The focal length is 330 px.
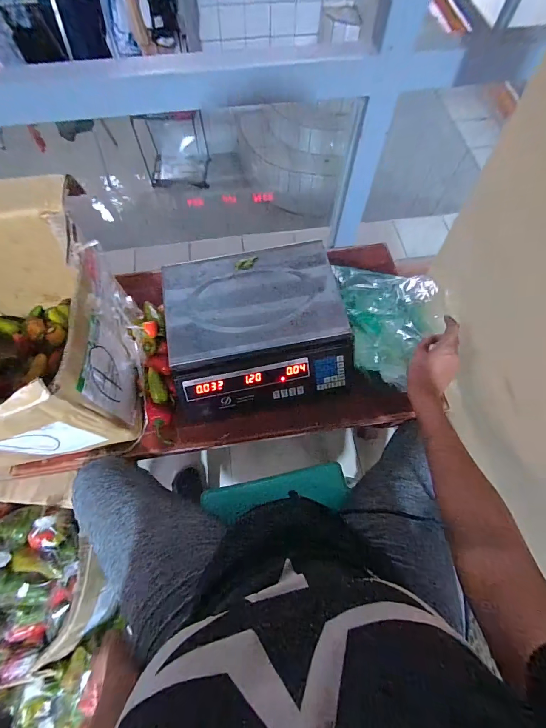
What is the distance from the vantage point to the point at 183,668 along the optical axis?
0.718 feet

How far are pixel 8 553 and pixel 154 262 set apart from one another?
989mm

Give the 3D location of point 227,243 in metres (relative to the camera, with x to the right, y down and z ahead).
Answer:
(-0.175, -0.465, 1.258)

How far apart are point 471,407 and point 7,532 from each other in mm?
882

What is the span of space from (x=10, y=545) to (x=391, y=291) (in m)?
0.879

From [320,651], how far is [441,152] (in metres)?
2.090

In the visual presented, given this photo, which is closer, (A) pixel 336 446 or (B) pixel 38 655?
(B) pixel 38 655

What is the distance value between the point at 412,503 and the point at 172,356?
1.549ft

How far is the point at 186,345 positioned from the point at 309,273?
28.0 centimetres

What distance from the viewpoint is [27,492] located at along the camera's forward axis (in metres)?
0.655

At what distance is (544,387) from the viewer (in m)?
0.413

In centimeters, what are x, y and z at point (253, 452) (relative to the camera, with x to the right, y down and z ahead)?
(-6.1, 27.2, 100.0)

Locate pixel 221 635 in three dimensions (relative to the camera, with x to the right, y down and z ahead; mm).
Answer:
(-37, 197, 237)

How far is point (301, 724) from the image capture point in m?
0.188

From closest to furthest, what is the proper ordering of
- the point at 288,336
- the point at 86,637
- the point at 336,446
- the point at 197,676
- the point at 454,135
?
1. the point at 197,676
2. the point at 288,336
3. the point at 86,637
4. the point at 336,446
5. the point at 454,135

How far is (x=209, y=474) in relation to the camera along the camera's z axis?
1.008 m

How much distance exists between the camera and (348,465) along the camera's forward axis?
1028mm

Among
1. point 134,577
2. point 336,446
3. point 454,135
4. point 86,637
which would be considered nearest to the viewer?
point 134,577

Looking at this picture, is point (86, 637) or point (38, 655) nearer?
point (38, 655)

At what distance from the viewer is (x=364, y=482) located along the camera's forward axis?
0.590m

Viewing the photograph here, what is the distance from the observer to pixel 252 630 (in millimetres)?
239

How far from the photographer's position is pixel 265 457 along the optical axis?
98.5cm
